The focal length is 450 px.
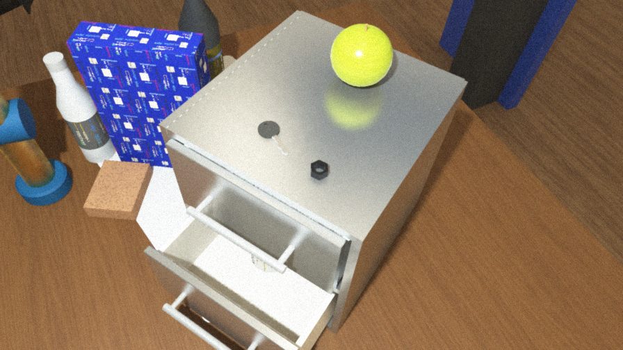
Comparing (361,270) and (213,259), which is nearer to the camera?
(361,270)

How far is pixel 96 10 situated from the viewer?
7.303 ft

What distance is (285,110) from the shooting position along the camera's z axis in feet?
1.874

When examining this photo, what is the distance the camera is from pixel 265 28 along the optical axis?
1171 millimetres

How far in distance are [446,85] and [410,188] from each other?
0.149 m

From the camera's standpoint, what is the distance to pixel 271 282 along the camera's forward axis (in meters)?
0.733

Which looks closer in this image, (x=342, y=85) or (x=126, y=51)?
(x=342, y=85)

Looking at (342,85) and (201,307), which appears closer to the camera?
(342,85)

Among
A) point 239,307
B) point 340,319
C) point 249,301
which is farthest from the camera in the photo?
point 249,301

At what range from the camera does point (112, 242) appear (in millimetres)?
780

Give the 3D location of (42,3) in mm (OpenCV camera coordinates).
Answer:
(-1337, -853, 2236)

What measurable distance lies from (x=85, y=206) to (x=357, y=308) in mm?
499

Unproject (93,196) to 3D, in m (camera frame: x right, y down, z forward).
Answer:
(-0.386, 0.039, 0.797)

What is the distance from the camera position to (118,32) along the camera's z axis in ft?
2.226

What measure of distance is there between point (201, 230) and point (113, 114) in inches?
10.23

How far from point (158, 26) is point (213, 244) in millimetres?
1733

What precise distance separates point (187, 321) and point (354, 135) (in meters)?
0.343

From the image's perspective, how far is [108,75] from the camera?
702 millimetres

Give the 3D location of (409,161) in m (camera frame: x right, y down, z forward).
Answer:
(0.116, -0.016, 0.530)

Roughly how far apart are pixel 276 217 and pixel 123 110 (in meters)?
0.409

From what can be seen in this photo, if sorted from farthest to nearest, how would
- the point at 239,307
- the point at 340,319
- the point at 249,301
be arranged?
the point at 249,301 → the point at 340,319 → the point at 239,307

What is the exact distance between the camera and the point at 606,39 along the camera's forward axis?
228.0 centimetres

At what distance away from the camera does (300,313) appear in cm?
70.4
